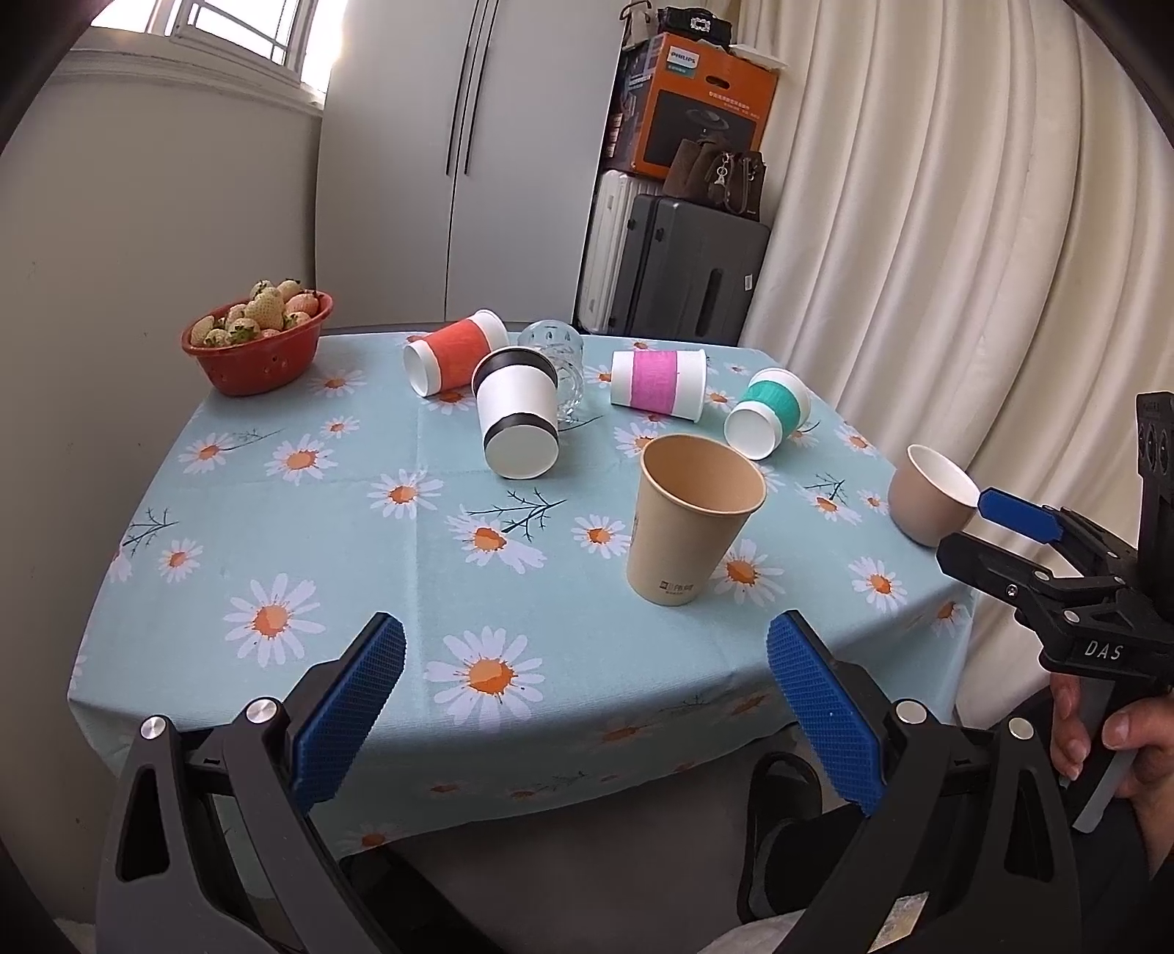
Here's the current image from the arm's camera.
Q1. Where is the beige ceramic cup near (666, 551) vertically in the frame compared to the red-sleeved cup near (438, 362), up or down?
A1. down

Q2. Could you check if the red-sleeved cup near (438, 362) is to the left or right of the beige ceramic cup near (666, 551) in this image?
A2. left

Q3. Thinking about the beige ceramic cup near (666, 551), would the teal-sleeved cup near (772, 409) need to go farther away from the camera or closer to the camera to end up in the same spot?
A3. closer

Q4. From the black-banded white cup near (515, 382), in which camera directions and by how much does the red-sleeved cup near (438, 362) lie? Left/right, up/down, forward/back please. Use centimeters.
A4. left: 8.4 centimeters; up: 3.6 centimeters; forward: 5.6 centimeters

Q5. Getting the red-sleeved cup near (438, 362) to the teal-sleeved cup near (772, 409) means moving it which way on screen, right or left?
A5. right

